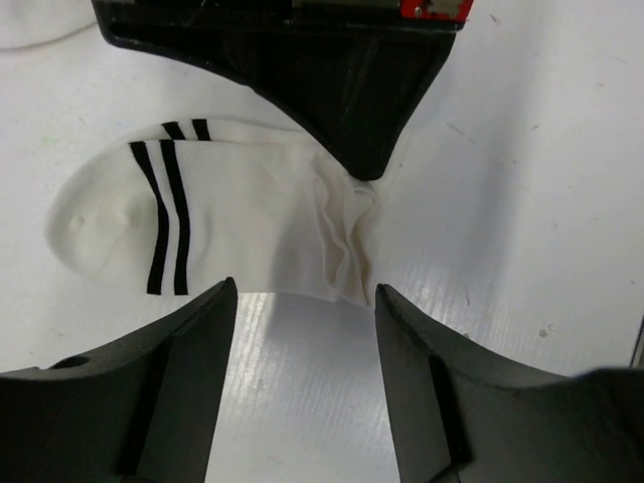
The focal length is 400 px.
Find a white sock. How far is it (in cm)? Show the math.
Pixel: (164, 216)
Endpoints: (57, 201), (374, 217)
Apparent span = sqrt((374 - 57)^2 + (217 - 201)^2) = 317 px
Actual span ≈ 17.0 cm
Distance from the camera = focal length * actual span / apparent span = 400 * 17.0 / 317 = 21.5 cm
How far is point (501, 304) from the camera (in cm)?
19.9
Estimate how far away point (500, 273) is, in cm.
19.9
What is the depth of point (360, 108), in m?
0.144
